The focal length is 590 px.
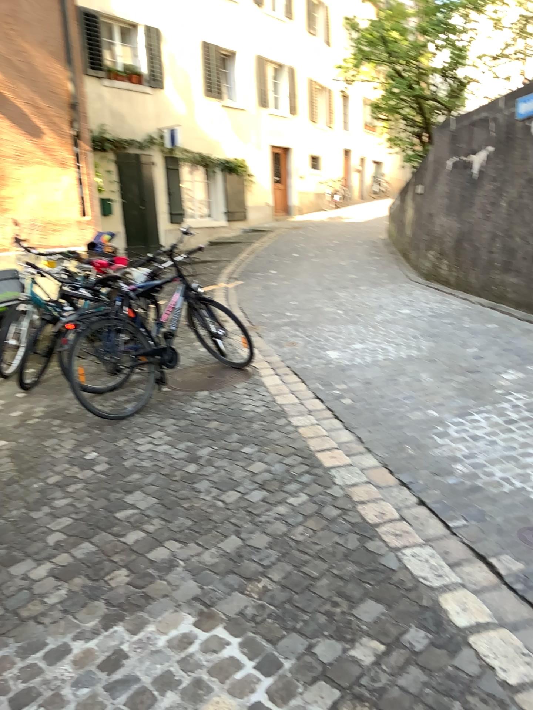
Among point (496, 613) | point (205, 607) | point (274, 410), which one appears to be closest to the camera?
point (496, 613)

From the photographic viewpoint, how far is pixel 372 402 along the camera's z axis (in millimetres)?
3992

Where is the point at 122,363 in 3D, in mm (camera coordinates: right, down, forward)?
(-1018, 73, 4141)

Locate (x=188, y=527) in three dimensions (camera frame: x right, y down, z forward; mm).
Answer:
(-348, 770, 2615)

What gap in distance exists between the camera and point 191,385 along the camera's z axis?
4.61 metres

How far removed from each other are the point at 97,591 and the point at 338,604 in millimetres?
926

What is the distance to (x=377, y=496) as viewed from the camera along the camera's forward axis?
8.91 feet

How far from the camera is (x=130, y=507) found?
2850 millimetres

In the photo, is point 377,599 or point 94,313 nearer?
point 377,599

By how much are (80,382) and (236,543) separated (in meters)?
1.96

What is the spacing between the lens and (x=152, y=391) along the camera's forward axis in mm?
4477

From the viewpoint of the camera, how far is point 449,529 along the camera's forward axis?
2439mm

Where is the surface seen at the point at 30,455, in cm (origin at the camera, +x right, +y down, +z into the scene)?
(-146, 63, 365)

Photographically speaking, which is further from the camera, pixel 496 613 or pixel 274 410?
pixel 274 410

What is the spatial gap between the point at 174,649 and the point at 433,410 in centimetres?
238

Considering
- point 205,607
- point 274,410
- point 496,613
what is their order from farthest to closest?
point 274,410
point 205,607
point 496,613

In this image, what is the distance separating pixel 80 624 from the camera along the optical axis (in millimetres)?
2090

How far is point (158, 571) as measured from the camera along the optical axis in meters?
2.33

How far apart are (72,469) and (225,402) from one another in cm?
119

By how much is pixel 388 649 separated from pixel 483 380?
2.86 metres

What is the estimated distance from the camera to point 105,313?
414cm

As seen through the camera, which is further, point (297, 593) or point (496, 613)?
point (297, 593)

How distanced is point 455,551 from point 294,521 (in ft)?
2.20
